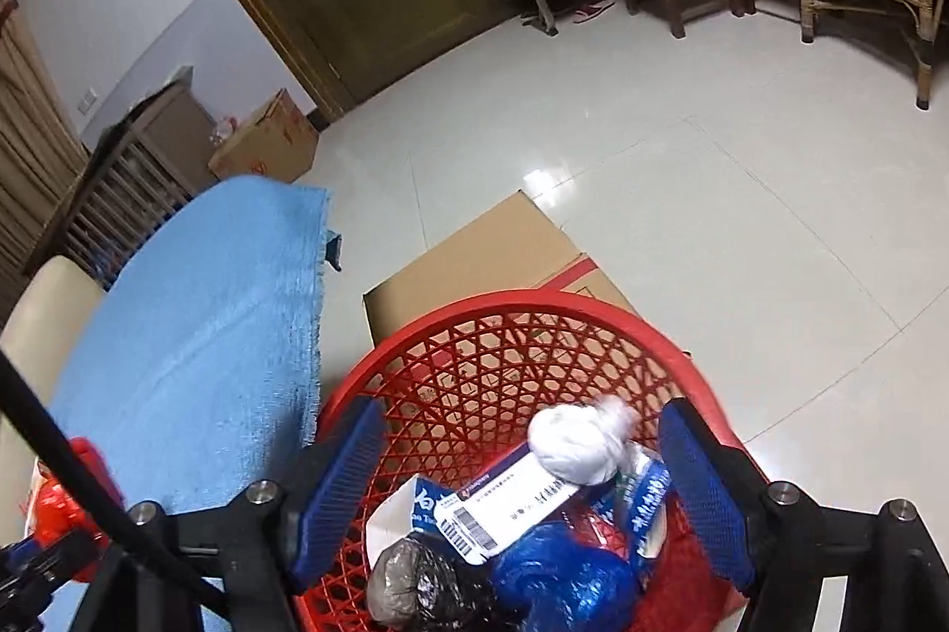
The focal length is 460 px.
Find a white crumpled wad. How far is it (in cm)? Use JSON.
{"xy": [579, 444], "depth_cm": 23.1}
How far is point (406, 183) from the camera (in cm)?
161.4
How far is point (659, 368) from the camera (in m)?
0.215
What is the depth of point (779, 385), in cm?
68.2
